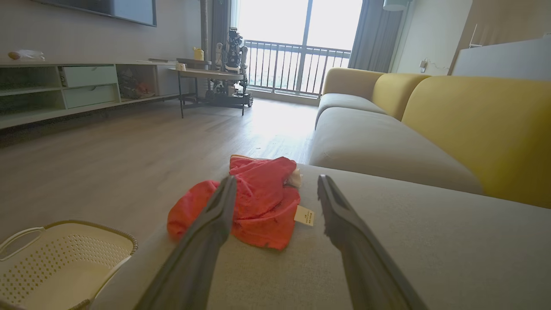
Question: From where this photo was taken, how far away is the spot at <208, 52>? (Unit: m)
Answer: The distance from the camera to the spot at <208, 52> is 3.25 metres.

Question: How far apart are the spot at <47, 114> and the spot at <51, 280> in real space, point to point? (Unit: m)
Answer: The direct distance between the spot at <47, 114> and the spot at <51, 280> works out to 1.41 metres.

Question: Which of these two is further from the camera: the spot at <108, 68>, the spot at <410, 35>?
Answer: Between the spot at <410, 35> and the spot at <108, 68>, the one that lies farther from the camera is the spot at <410, 35>.

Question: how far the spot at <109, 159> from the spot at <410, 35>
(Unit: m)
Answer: Straight-line distance, the spot at <109, 159> to the spot at <410, 35>: 3.41 metres.

